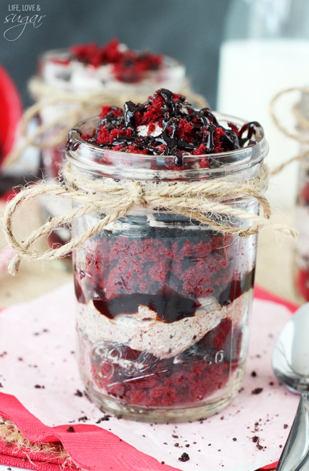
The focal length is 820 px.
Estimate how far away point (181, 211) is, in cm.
28.6
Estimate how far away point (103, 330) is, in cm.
31.2
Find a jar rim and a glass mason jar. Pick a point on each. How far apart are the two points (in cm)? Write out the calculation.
Jar rim: pixel (146, 161), depth ≈ 28.5 cm
Glass mason jar: pixel (163, 288), depth ≈ 29.8 cm
Gap in the image plane ≈ 4.5 cm
Depth gap = 29.8 − 28.5 = 1.3 cm
Distance = √(gap in the image plane² + depth gap²) = √(4.5² + 1.3²) = 4.7 cm
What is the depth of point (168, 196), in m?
0.282
